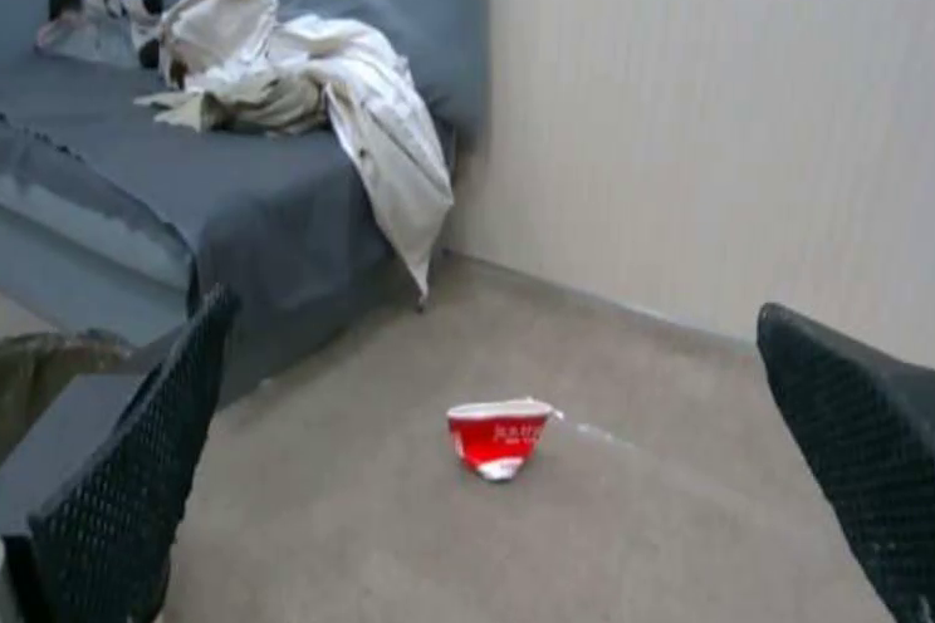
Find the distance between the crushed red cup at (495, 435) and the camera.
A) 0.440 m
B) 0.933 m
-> B
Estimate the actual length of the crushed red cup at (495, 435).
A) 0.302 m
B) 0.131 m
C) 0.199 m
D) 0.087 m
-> B
